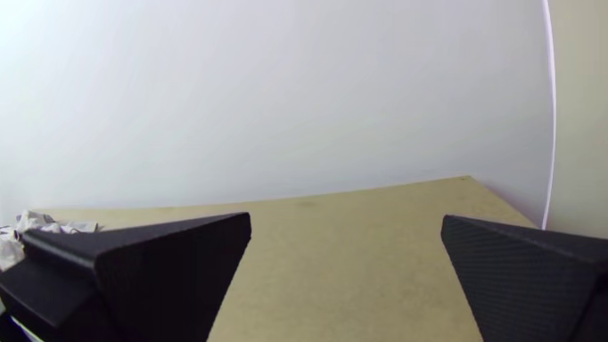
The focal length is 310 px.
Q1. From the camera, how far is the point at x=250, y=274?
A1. 35 cm from the camera.

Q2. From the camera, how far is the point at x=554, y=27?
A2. 44 cm from the camera.

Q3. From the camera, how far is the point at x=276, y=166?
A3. 59 cm from the camera.

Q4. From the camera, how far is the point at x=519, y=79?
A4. 50 cm from the camera.

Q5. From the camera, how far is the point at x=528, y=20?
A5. 45 cm from the camera.

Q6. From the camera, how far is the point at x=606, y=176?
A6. 50 cm from the camera.

